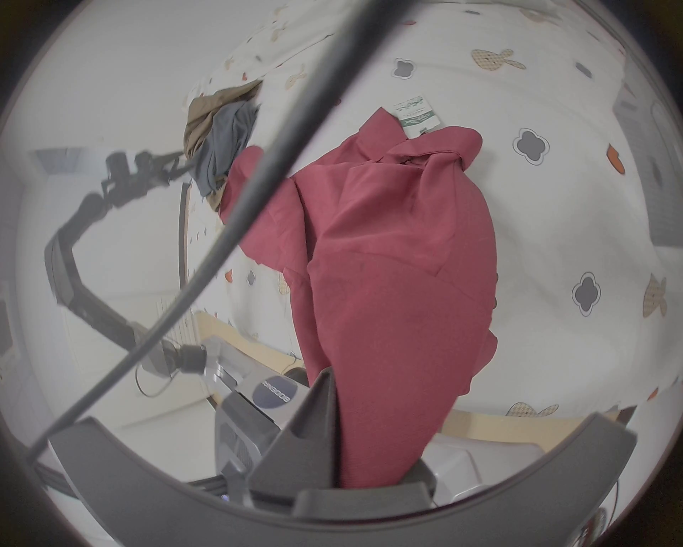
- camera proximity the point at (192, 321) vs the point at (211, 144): point at (211, 144)
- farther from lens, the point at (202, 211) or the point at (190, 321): point at (190, 321)
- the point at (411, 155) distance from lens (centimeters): 16
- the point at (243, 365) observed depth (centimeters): 35
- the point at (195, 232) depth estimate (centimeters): 76
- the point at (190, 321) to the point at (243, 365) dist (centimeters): 242
